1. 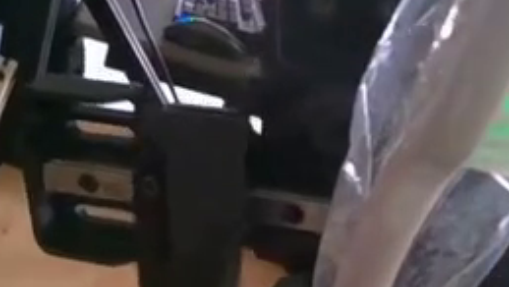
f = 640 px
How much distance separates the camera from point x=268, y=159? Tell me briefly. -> 0.176 meters or so.
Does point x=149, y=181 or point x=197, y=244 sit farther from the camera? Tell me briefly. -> Point x=149, y=181.
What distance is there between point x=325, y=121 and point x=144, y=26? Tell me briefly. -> Roughly 0.517 meters.
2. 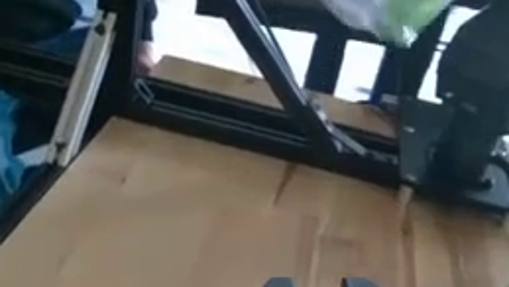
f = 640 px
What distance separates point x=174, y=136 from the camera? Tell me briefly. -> 0.634 meters, roughly.
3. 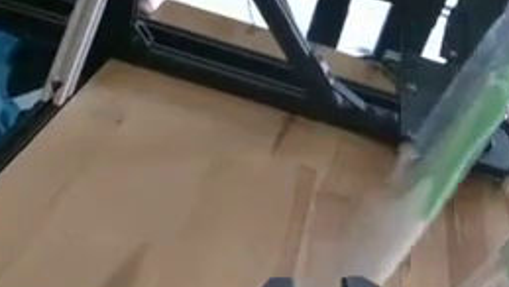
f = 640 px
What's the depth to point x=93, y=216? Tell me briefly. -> It's 0.446 meters away.
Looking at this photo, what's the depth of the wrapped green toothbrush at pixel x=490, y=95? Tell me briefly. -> Estimated at 0.195 meters.
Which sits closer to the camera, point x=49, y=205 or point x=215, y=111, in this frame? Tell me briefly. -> It's point x=49, y=205.
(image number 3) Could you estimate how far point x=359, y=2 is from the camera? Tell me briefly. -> About 0.997 meters.
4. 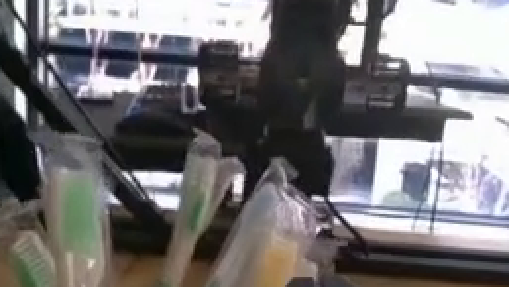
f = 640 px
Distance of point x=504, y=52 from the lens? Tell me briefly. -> It's about 3.592 meters away.
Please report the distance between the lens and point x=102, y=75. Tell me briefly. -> Looks like 3.680 meters.
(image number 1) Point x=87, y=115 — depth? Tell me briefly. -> Maybe 0.180 meters.
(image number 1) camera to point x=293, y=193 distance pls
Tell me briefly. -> I'd estimate 0.174 meters.
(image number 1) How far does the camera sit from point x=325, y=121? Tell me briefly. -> Maybe 0.171 meters.
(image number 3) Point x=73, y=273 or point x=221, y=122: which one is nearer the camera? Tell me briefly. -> Point x=73, y=273 is closest.
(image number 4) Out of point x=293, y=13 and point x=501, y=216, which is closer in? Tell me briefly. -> Point x=293, y=13 sits closer.
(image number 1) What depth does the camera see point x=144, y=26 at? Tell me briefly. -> The camera is 0.659 meters from point x=144, y=26.
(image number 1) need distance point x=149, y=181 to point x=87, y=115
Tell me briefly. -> Looks like 0.034 meters.
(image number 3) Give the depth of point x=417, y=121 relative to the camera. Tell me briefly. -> Roughly 0.625 meters from the viewpoint.
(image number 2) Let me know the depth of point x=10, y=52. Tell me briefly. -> It's 0.681 meters away.
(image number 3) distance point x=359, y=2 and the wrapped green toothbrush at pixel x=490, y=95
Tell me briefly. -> It's about 0.832 meters.
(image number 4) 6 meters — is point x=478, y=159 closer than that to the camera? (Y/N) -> Y.
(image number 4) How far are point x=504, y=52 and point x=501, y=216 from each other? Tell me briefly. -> About 0.933 meters.
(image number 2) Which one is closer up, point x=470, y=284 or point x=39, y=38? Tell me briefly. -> Point x=470, y=284 sits closer.
